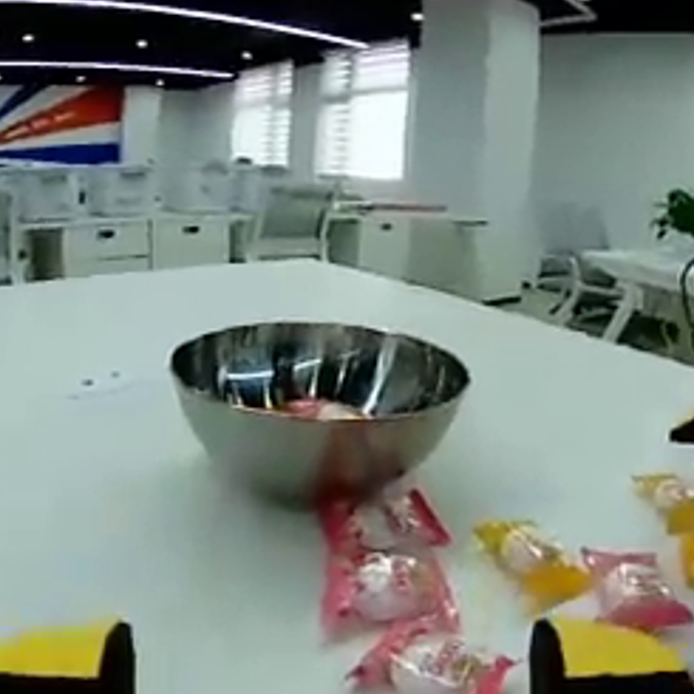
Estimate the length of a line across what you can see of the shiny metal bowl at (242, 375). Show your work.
Real size ≈ 15.7 cm
Edge pixels: (185, 413), (454, 413)
Size in pixels = 454 - 185 = 269 px
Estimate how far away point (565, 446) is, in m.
0.495
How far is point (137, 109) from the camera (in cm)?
628.0
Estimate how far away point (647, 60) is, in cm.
416.8
